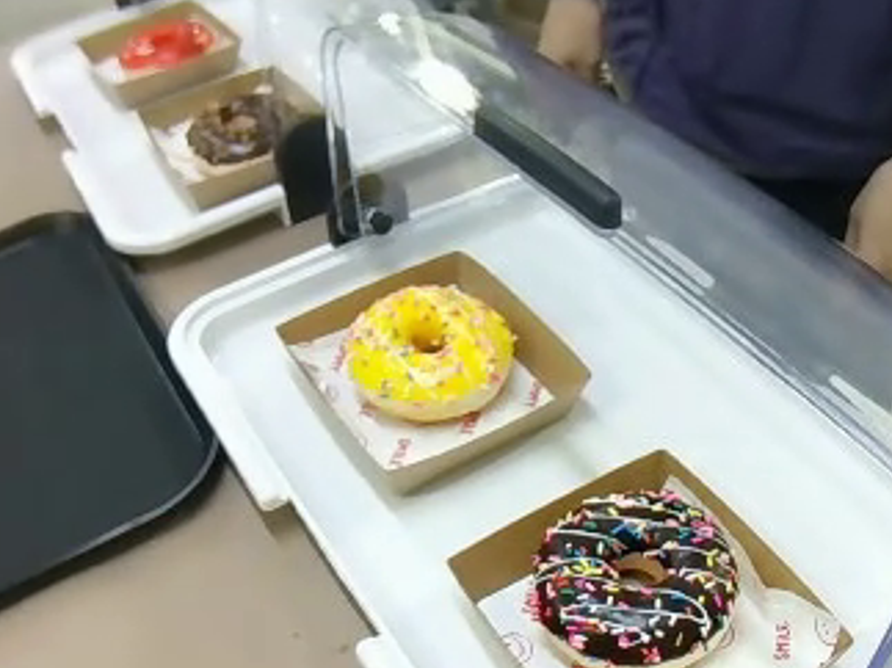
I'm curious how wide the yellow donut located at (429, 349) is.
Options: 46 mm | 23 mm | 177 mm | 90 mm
90 mm
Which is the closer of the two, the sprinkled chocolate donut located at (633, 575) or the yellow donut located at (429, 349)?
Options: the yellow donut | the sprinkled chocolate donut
the sprinkled chocolate donut
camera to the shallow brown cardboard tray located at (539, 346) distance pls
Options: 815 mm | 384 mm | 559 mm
559 mm
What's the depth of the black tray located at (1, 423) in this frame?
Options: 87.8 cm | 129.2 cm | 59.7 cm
59.7 cm
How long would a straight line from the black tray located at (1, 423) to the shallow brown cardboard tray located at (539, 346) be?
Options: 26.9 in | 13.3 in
13.3 in
